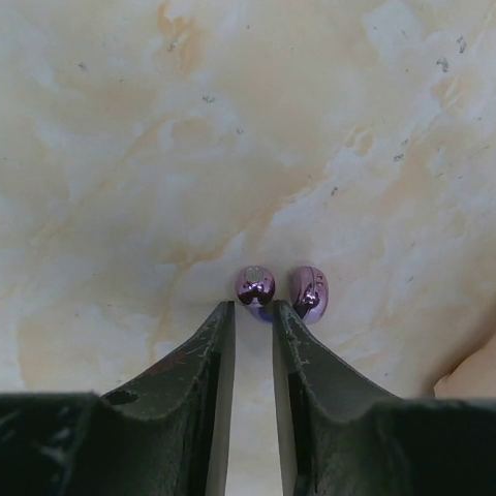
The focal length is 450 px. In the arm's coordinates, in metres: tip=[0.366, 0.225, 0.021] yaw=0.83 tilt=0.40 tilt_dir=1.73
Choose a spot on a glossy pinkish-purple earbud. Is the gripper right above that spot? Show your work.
Glossy pinkish-purple earbud: pixel (308, 289)
Going straight down, the gripper lands at: (252, 312)
Gap right in the image ≈ 0.018 m
Gap up in the image ≈ 0.008 m
Image right, in the arm's axes = (cos(yaw), sin(yaw)) = (cos(0.83), sin(0.83)) = (0.675, 0.738)
Image up, in the arm's axes = (-sin(yaw), cos(yaw)) = (-0.738, 0.675)
Move = gap right × image right + gap up × image up = 0.018 × (0.675, 0.738) + 0.008 × (-0.738, 0.675) = (0.006, 0.019) m
Target = tip + move = (0.366, 0.225) + (0.006, 0.019) = (0.372, 0.244) m
Length of the move = √(0.006² + 0.019²) = 0.01992 m
Lined up (within 0.02 m)? 0.01992 < 0.02, so yes
